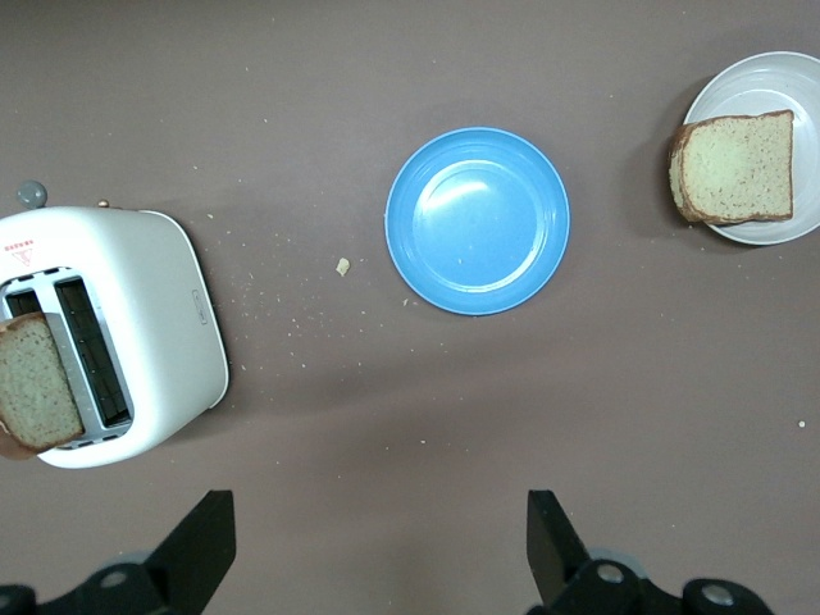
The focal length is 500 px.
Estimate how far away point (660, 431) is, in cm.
58.8
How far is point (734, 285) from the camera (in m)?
0.566
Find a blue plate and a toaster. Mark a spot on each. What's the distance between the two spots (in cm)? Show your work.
Blue plate: at (477, 218), depth ~ 54.4 cm
Toaster: at (112, 276), depth ~ 40.3 cm
Difference across the image ~ 32.5 cm
Depth difference = 54.4 - 40.3 = 14.1 cm
Total distance = sqrt(difference across the image**2 + depth difference**2) = sqrt(32.5**2 + 14.1**2) = 35.4 cm
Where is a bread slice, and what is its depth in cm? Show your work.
Pixel: (730, 160)
Edges: (729, 116), (735, 222)
Size in the image = sqrt((735 - 729)**2 + (222 - 116)**2) = 106 px
Actual size ~ 10.9 cm
Depth = focal length * actual size / size in the image = 500 * 10.9 / 106 = 51.4 cm
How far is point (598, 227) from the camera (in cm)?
55.6
